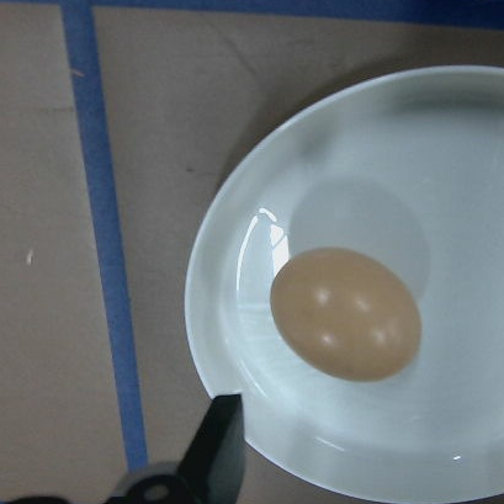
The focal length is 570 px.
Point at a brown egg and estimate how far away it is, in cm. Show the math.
Pixel: (346, 313)
Edges: (302, 358), (389, 271)
Apparent size = sqrt((389 - 302)**2 + (358 - 271)**2) = 123 px
Real size ~ 4.8 cm
Depth = focal length * real size / apparent size = 570 * 4.8 / 123 = 22.2 cm
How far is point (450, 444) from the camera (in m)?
0.25
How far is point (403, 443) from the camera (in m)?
0.25
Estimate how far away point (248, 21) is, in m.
0.18
